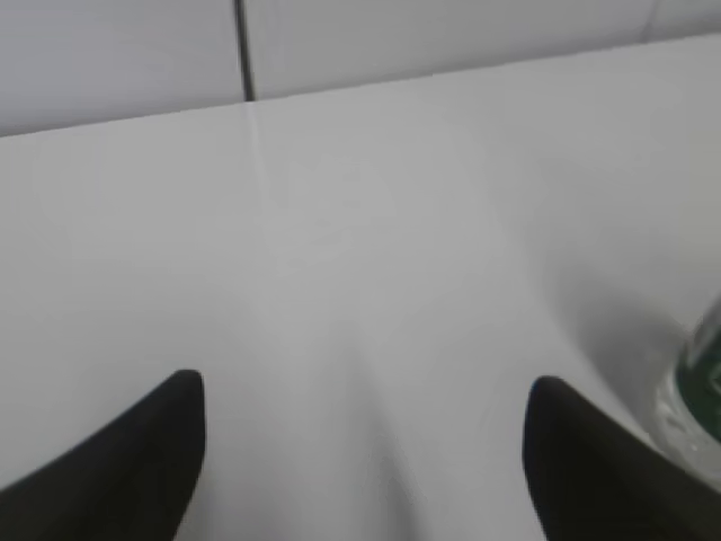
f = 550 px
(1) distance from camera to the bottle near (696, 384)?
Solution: 0.208 m
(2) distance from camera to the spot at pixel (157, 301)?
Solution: 0.288 m
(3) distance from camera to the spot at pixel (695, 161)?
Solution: 0.391 m
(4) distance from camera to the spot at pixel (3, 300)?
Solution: 0.289 m
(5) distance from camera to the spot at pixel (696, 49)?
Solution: 0.544 m
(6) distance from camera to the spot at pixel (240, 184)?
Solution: 0.370 m
